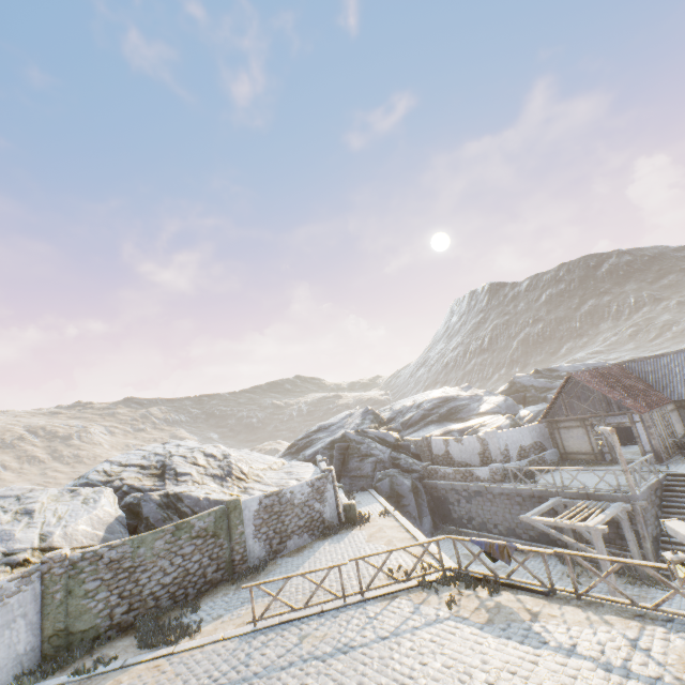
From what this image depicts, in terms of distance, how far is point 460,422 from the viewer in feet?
119

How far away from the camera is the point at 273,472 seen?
27359 mm

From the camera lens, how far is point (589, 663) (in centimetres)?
712

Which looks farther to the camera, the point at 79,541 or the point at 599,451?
the point at 599,451

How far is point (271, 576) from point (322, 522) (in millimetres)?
4548

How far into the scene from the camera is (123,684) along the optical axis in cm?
932

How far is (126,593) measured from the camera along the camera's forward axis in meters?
12.5

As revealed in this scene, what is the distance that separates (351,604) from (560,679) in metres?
6.09

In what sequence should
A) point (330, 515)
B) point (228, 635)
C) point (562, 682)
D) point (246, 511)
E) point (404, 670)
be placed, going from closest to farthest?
point (562, 682) < point (404, 670) < point (228, 635) < point (246, 511) < point (330, 515)

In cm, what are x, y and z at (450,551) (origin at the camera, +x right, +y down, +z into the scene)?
(665, 1294, 2119)

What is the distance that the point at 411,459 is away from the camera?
28734mm

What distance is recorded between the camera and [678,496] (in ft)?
54.6

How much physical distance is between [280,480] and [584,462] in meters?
20.5

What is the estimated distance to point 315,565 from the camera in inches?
578

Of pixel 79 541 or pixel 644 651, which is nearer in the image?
pixel 644 651

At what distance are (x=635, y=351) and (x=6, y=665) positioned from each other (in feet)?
302

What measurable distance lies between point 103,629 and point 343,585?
28.0ft

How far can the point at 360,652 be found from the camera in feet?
28.8

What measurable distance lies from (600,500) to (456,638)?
12693 mm

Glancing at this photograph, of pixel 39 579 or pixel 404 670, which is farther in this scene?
pixel 39 579

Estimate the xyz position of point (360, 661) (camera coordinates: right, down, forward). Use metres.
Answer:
(0.44, 7.87, 8.44)

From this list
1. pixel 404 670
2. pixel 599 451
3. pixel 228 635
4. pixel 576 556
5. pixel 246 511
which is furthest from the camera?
pixel 599 451

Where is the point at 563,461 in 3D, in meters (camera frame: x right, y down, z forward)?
(15.07, 8.14, 23.36)
